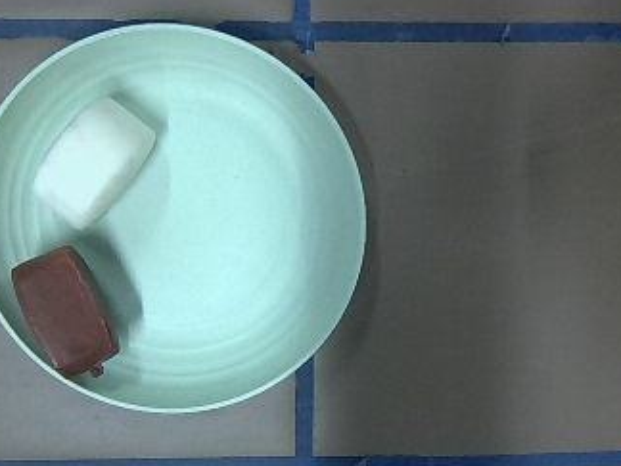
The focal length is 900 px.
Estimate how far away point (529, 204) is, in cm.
48.6
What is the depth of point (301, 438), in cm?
51.5
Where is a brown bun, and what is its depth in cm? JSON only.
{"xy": [66, 309], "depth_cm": 45.5}
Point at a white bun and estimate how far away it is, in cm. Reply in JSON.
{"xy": [98, 160], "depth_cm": 45.3}
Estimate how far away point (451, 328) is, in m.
0.503
